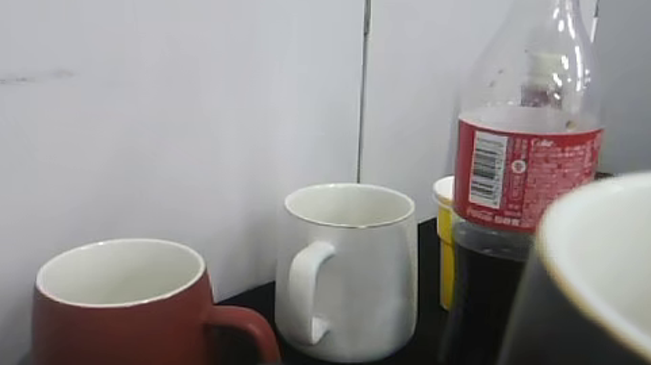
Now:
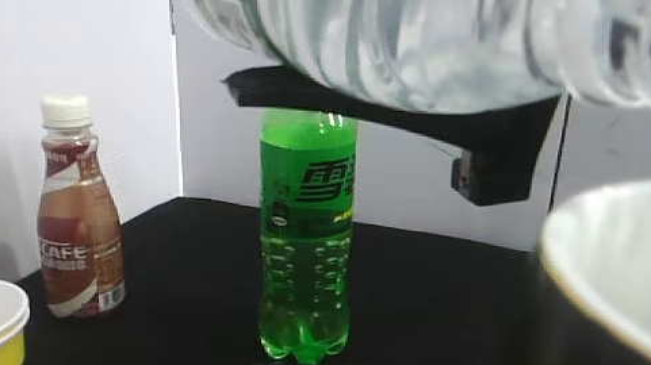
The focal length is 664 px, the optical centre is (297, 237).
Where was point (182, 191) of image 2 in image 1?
hidden
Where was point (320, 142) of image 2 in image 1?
out of view
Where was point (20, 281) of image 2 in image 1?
hidden
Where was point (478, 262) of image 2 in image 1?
out of view
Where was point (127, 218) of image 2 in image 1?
hidden
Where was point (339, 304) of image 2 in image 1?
out of view
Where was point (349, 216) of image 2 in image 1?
out of view
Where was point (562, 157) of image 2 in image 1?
out of view
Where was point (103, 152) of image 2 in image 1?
hidden
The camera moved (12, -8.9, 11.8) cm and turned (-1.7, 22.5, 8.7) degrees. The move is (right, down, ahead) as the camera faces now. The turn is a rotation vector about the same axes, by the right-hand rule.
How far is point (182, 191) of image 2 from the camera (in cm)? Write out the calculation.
Same point in image 1: hidden, so can't triangulate
Depth: about 79.2 cm
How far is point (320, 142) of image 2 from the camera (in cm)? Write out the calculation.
Same point in image 1: out of view, so can't triangulate
Depth: about 40.2 cm
